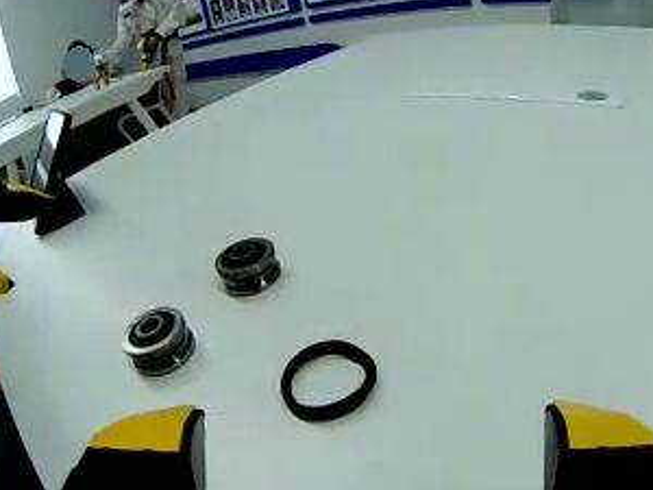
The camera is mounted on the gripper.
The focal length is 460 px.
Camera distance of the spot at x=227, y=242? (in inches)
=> 14.3 in
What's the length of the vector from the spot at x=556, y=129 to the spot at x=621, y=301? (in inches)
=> 10.1 in
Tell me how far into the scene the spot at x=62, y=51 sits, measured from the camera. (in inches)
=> 138.1 in
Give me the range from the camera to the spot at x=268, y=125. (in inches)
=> 24.9 in
